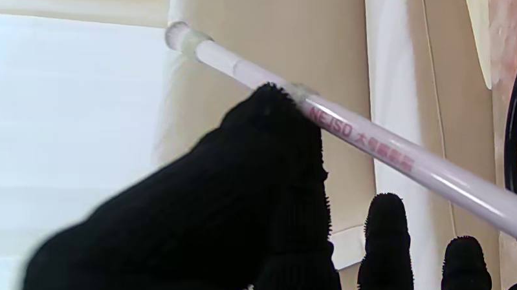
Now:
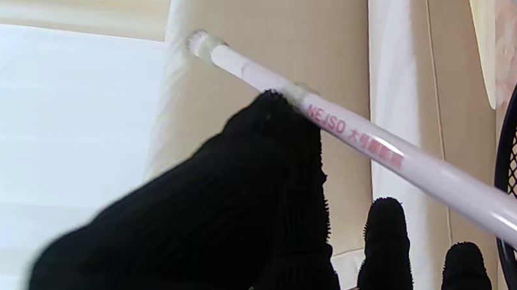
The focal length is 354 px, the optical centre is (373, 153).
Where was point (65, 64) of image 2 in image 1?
[67, 52]
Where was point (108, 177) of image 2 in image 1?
[114, 161]
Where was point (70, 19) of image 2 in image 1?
[71, 9]
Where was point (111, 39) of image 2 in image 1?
[113, 27]
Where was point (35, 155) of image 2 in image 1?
[41, 141]
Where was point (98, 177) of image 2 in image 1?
[103, 161]
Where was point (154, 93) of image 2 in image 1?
[157, 80]
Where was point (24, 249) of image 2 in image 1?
[32, 232]
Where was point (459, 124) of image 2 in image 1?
[457, 104]
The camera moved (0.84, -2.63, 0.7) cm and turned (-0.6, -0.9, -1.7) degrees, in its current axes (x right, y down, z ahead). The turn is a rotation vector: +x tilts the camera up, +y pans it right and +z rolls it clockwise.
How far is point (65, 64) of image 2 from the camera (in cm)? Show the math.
Match in image 1: (67, 52)
Lens distortion: too large to triangulate
Depth by eye ≈ 35.9 cm
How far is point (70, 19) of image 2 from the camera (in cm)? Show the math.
Match in image 1: (71, 9)
Lens distortion: too large to triangulate
Depth by eye ≈ 37.2 cm
